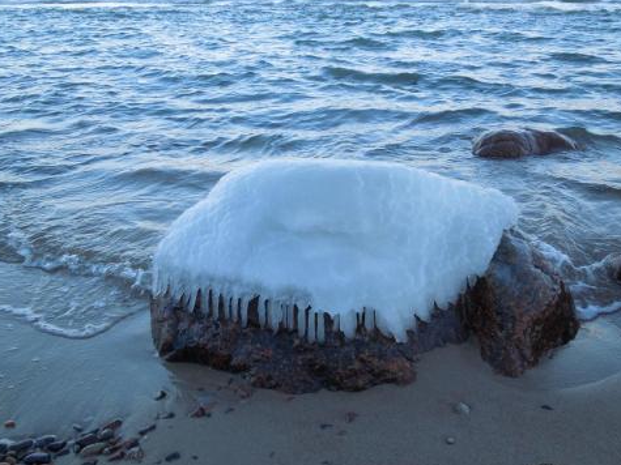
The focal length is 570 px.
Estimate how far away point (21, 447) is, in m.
2.23
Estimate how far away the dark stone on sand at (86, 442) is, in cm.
226.7
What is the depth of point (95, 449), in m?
2.21
